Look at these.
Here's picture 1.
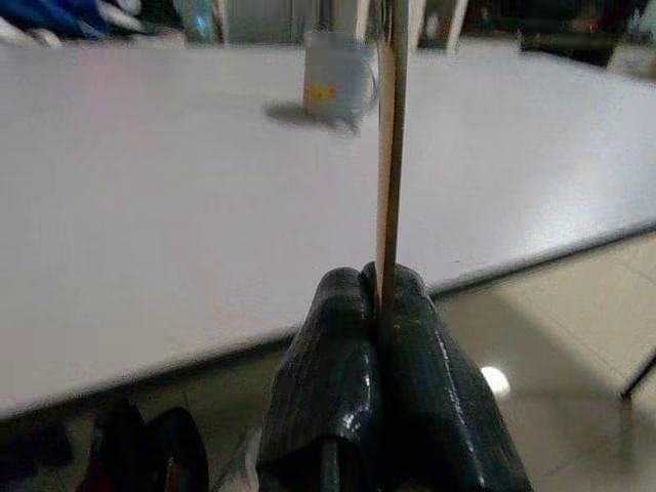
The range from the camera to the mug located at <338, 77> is 0.440 m.
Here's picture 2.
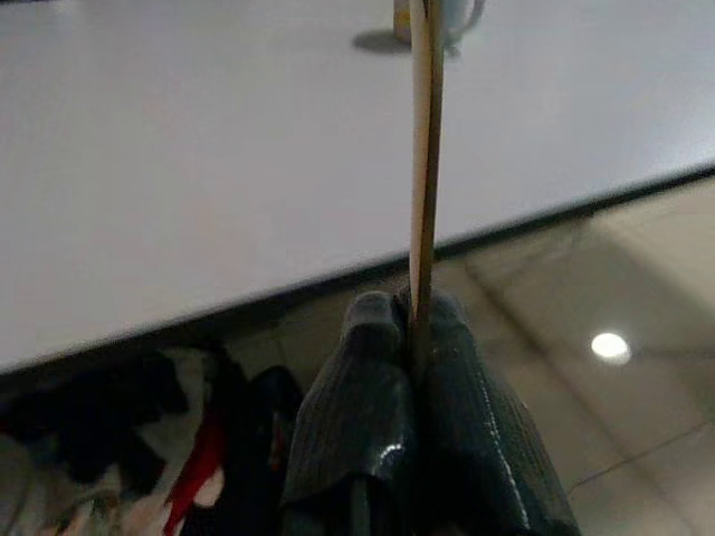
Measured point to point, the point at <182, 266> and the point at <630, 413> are 1.003 m apart.
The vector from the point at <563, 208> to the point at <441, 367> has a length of 0.206 m.
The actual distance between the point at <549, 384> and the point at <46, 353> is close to 0.986 m.
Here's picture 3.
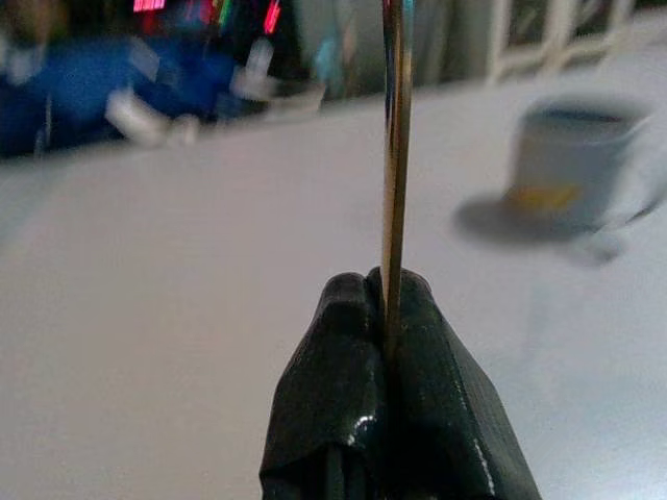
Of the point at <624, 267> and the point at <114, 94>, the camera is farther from the point at <114, 94>.
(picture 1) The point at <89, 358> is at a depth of 0.171 m.
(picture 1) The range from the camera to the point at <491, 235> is 0.294 m.
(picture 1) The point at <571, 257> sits 0.296 m from the camera.
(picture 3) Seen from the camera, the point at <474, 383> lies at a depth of 0.063 m.
